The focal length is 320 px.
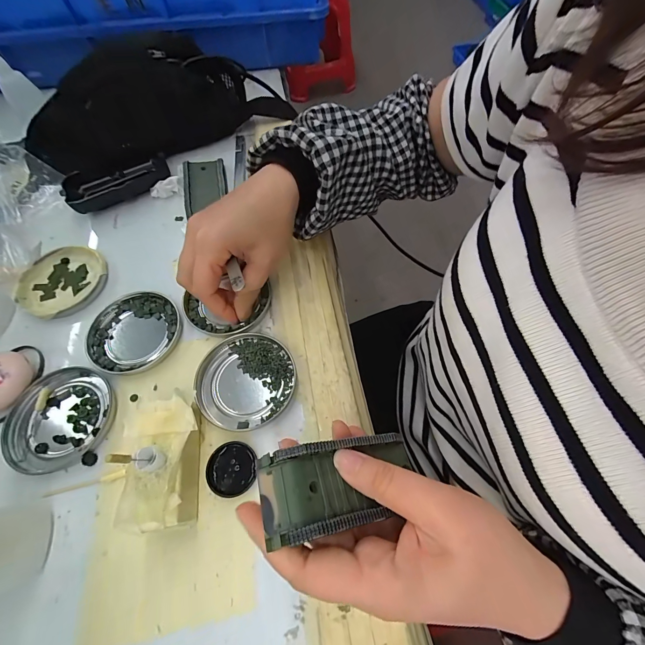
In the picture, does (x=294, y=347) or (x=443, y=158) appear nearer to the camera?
(x=294, y=347)

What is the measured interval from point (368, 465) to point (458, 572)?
0.189ft

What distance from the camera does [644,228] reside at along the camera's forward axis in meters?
0.136

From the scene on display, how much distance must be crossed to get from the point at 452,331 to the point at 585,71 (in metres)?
0.149

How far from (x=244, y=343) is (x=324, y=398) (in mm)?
85

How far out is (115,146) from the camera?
0.370m

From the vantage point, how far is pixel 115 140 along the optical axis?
367mm

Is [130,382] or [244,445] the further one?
[130,382]

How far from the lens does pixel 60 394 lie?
263mm

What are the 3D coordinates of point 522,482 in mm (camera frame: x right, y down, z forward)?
(105, 84, 169)

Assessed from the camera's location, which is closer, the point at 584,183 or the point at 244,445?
the point at 584,183

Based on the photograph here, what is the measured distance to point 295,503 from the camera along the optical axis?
0.160 metres

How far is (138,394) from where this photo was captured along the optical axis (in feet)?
0.859

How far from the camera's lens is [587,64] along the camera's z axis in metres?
0.160

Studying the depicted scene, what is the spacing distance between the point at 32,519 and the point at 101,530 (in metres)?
0.050

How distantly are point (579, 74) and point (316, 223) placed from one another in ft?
0.596

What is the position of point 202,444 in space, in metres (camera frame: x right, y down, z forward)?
(-0.090, 0.092, 0.242)

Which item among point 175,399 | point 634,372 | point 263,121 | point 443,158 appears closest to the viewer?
point 634,372

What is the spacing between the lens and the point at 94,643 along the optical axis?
190mm

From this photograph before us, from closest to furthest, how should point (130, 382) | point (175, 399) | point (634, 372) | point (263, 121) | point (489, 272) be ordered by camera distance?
point (634, 372) < point (489, 272) < point (175, 399) < point (130, 382) < point (263, 121)

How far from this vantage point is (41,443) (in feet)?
0.803

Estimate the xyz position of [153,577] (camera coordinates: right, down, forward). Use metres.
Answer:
(-0.108, 0.163, 0.205)

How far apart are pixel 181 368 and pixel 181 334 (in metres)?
0.031
